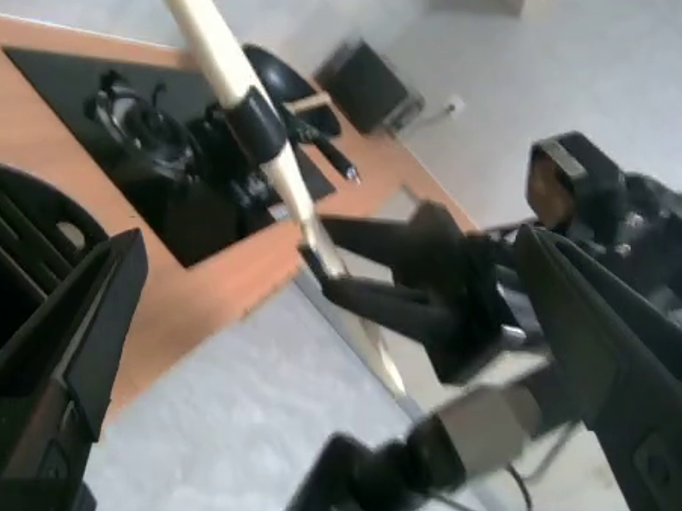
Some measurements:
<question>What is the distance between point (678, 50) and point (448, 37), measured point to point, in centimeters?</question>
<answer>77.6 cm.</answer>
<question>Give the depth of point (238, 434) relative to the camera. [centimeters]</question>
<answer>155.4 cm.</answer>
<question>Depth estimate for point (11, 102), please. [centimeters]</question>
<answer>61.1 cm.</answer>
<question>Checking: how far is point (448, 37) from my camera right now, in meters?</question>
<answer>1.990 m.</answer>
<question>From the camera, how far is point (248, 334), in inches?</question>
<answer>72.4 in.</answer>
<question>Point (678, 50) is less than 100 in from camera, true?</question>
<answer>Yes.</answer>
